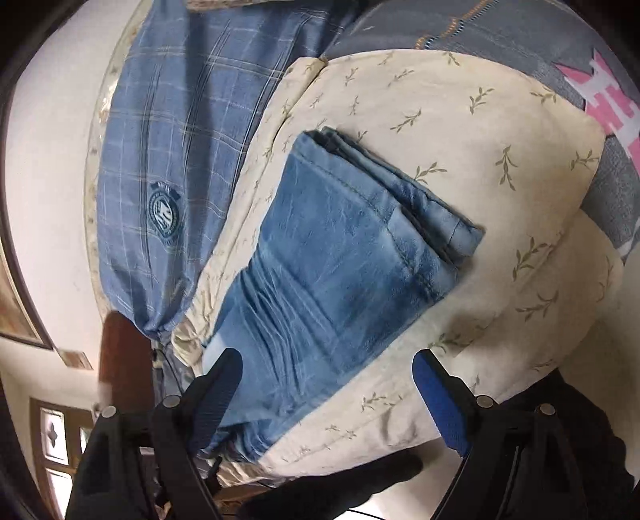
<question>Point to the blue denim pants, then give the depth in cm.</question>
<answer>(340, 260), 18 centimetres</answer>
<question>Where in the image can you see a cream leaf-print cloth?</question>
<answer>(500, 168)</answer>
